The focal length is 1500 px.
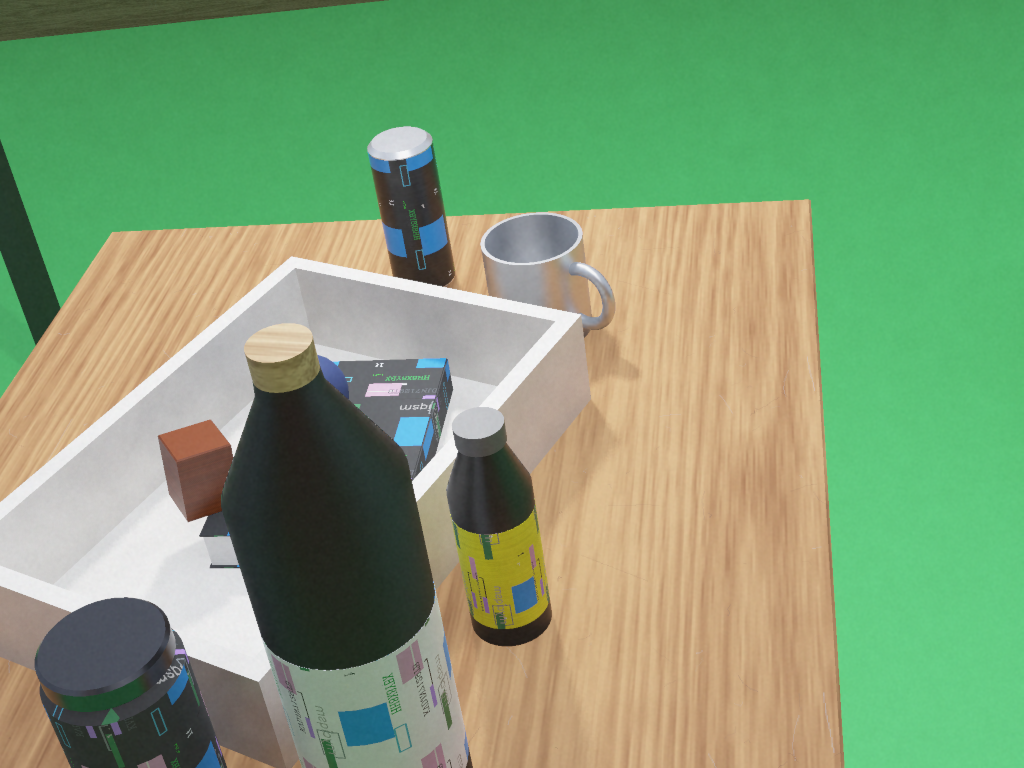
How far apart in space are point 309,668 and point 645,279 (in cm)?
61.2

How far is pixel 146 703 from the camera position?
74.4cm

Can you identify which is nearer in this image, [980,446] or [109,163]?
[980,446]

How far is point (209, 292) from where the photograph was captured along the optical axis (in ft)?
4.301

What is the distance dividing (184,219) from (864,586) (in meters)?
1.882

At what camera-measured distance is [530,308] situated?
3.559 feet

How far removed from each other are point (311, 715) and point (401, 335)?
0.474 metres

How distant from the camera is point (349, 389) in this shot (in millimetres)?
1106

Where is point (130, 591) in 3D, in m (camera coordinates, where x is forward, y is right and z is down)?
(0.998, -0.254, 0.138)

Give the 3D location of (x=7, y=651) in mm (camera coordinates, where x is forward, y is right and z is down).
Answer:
(957, -321, 170)

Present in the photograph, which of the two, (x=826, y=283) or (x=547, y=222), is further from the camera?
(x=826, y=283)

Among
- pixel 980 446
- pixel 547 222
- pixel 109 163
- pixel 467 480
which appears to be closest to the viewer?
pixel 467 480

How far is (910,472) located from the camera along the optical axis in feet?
7.877

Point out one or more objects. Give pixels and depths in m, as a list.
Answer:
- block [196,468]: 0.981 m
- can [411,205]: 1.208 m

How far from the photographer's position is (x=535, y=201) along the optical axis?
3.287 metres

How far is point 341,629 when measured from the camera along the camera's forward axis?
2.257 feet

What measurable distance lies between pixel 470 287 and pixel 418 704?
580 mm

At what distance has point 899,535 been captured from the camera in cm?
228.6
